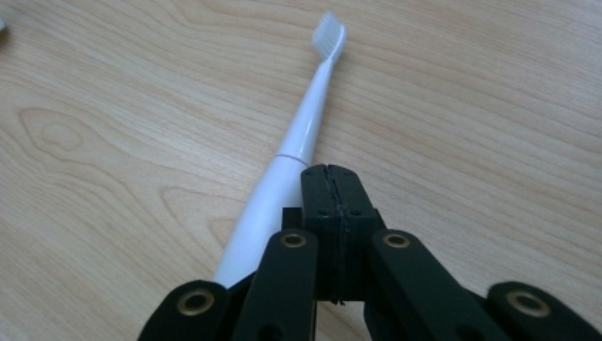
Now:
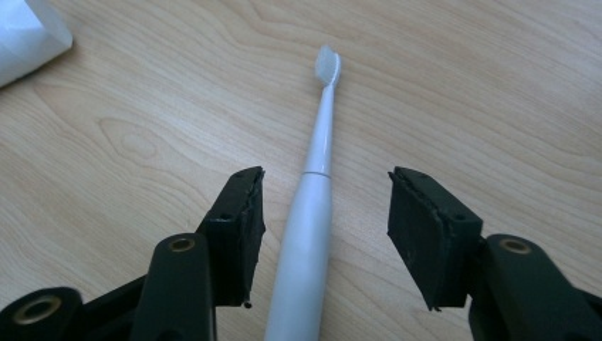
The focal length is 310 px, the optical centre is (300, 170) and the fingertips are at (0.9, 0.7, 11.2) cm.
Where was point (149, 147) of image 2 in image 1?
[74, 137]
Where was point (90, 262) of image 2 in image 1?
out of view
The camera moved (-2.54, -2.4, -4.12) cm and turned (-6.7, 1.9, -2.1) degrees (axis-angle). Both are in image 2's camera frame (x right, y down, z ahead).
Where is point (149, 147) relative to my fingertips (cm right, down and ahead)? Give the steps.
Match in image 1: (74, 137)
Lens distortion: small
With the camera's turn undone = (74, 137) rotated by (6.7, -1.9, 2.1) degrees = (55, 89)
Parallax in x = 55 - 149 = -94 px
Pixels from centre = 55 - 300 = -245 px
Depth = (focal length × move right - pixels from centre × move ahead) / parallax = (310 × (-2.54) - (-245) × (-4.12)) / (-94) = (-787.4 - 1009.4) / (-94) = -1796.8 / (-94) = 19.1 cm
Right of the camera = (x - centre x) × depth / focal length = (149 - 300) × 19.1 / 310 = -9.3 cm
Down from the camera = (y - centre y) × depth / focal length = (147 - 170) × 19.1 / 310 = -1.4 cm
From the fingertips = (right, down, depth) - fingertips = (-9.3, -1.4, 19.1) - (0.9, 0.7, 11.2) = (-10.2, -2.1, 7.9) cm
Between the fingers? no
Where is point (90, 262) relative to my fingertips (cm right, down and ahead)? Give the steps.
Match in image 1: out of view, so can't triangulate
Estimated depth ≈ 16.8 cm
Right of the camera = (x - centre x) × depth / focal length = (90 - 300) × 16.8 / 310 = -11.4 cm
Down from the camera = (y - centre y) × depth / focal length = (262 - 170) × 16.8 / 310 = 5.0 cm
From the fingertips = (right, down, depth) - fingertips = (-11.4, 5.0, 16.8) - (0.9, 0.7, 11.2) = (-12.3, 4.3, 5.6) cm
Between the fingers? no
